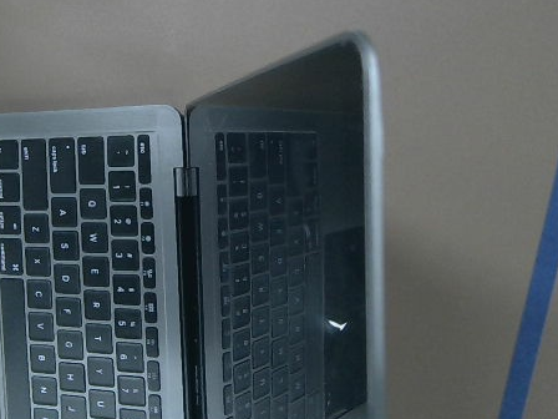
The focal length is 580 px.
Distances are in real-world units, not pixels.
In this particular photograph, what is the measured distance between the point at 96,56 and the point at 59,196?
8.1cm

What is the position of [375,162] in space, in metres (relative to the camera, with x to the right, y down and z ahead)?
(0.018, -0.009, 0.108)

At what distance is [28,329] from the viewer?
1.079 feet

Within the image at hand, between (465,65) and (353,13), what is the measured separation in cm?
6.0

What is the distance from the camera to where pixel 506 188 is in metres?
0.283

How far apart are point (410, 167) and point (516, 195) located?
50 millimetres

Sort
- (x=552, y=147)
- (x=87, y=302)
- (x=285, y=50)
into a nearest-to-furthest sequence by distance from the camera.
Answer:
(x=552, y=147) → (x=285, y=50) → (x=87, y=302)

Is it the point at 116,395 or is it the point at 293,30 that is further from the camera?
the point at 116,395

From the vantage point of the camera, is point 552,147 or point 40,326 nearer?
point 552,147

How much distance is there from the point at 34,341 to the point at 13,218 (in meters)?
0.071

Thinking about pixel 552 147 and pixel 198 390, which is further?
pixel 198 390

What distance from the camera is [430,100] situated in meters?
0.285

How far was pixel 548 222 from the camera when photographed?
11.05 inches

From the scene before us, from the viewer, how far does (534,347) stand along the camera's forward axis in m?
0.289

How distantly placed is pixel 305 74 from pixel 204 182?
0.151 m

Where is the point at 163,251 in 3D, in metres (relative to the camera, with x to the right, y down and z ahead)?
(-0.061, 0.022, 0.305)

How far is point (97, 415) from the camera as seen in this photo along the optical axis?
325 millimetres

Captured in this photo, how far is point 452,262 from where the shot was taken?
0.957 ft

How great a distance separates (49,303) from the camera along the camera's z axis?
32.3 cm

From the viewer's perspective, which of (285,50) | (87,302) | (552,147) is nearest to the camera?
(552,147)

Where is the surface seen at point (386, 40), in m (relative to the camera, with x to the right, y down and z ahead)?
(0.053, -0.084, 0.286)

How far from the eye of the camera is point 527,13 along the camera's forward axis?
272 millimetres

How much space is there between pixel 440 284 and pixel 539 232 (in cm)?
5.2
